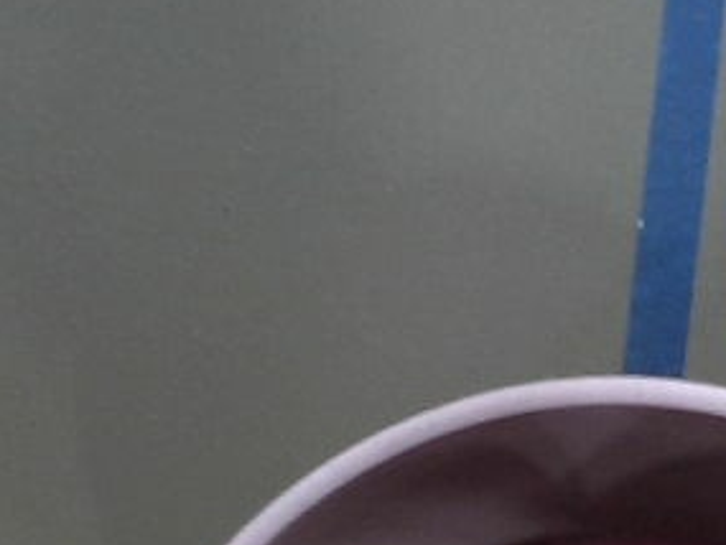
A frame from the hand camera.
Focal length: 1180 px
Range to the surface at 57,339? 19.8 cm
What distance is the surface at 587,36 from the camera at? 18.6 cm
how far behind the surface at 620,515, depth-wise, is the surface at 480,156? 2.5 cm
How far off is the surface at 505,314 from whoever took this picture? 18.9 cm
From the viewpoint of this shot, is the surface at 350,67 under 9.6 cm away? No
Tell me how far into the scene the surface at 406,383 sits, measured from the camera. 19.1 cm
